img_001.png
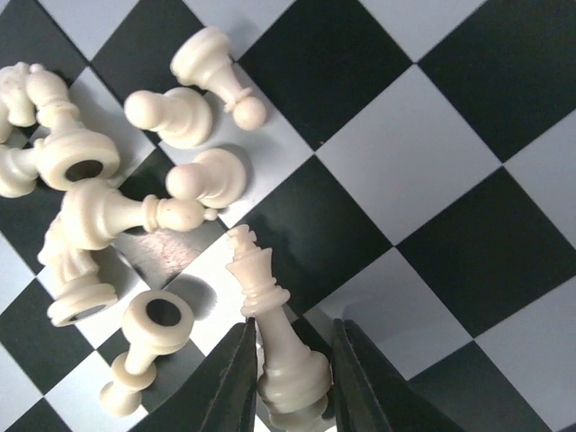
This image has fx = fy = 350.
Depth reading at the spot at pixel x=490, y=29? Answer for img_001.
Roughly 7.8 centimeters from the viewpoint.

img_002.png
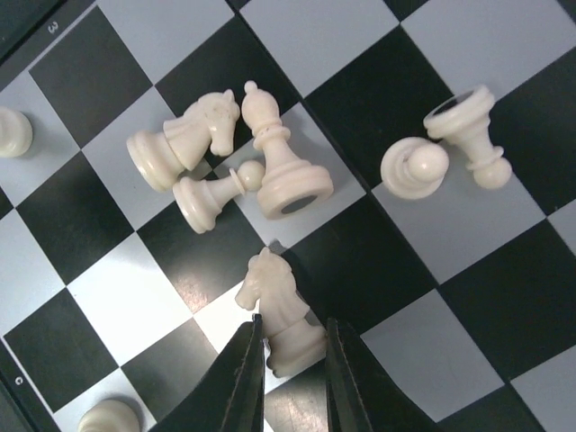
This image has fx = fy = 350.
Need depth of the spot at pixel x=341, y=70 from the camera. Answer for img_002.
Its depth is about 9.5 centimeters.

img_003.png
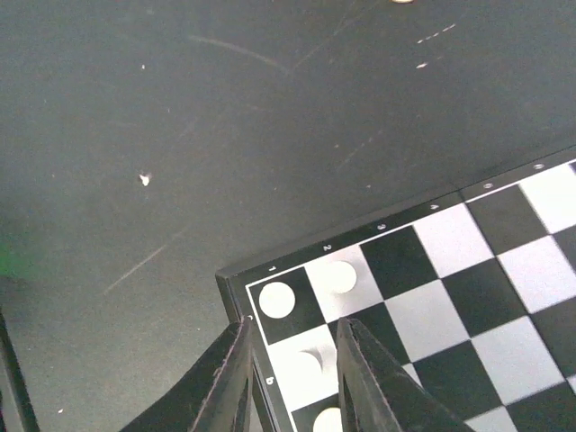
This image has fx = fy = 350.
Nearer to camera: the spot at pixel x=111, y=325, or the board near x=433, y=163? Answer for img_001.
The board near x=433, y=163 is nearer.

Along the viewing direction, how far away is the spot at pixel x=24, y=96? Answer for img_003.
It's roughly 25.3 centimeters from the lens.

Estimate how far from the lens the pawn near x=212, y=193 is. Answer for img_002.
Somewhere near 9.3 centimeters.

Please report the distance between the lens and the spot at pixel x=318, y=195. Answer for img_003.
It's 21.5 centimeters away.

